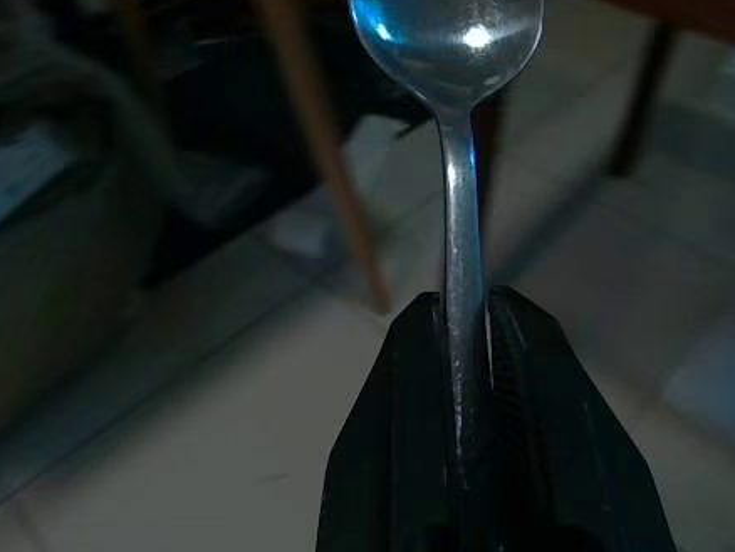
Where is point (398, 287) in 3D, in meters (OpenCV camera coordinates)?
(0.053, 0.018, 1.145)

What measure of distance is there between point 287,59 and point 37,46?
1.076 ft

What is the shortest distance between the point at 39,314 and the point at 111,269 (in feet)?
0.36

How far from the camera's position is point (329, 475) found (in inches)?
2.97

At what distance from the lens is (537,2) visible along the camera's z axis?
124 millimetres

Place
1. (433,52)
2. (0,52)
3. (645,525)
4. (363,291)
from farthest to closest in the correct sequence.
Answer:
(363,291) > (0,52) > (433,52) > (645,525)

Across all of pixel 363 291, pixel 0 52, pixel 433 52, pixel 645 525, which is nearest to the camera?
pixel 645 525

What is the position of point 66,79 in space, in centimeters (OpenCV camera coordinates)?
(-38.8, -25.3, 86.4)

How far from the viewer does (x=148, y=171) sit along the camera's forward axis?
39.01 inches

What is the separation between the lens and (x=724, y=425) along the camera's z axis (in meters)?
0.95

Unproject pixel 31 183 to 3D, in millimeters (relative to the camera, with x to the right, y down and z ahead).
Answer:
(-393, -109, 795)

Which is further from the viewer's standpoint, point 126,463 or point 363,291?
point 363,291

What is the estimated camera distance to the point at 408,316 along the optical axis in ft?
0.31

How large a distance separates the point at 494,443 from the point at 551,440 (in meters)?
0.01

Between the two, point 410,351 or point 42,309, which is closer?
point 410,351

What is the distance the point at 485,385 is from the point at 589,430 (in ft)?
0.06

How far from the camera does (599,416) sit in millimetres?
77

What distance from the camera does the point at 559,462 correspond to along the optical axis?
7.0 cm

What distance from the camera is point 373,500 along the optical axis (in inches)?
2.76

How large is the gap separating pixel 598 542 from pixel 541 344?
0.087 feet

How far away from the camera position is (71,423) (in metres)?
0.98

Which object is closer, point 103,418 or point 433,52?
point 433,52

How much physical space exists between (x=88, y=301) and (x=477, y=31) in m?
0.89
